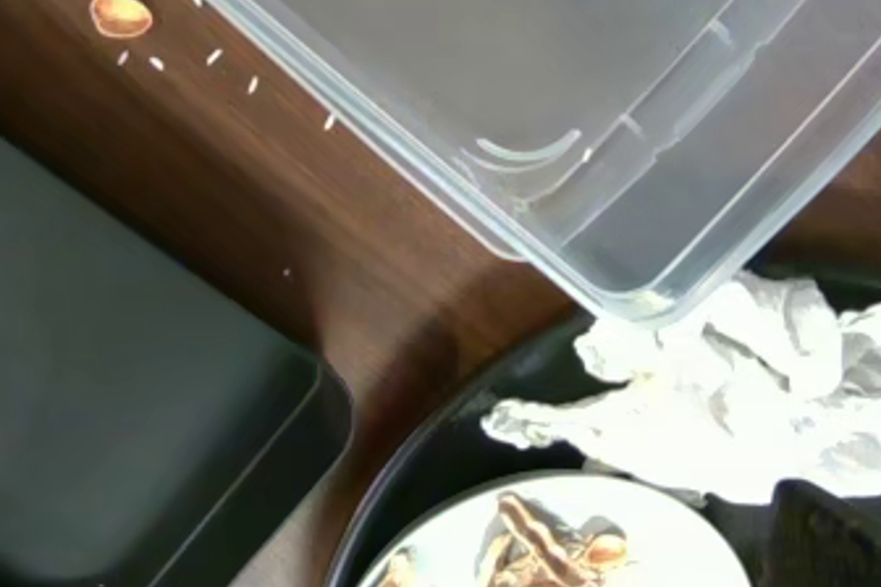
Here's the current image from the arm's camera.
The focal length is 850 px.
Along where the gripper points, the separation between its tips and the white tissue is 18.9 cm.
I need to move sideways to line up with the white tissue, and the move is 16.0 cm right.
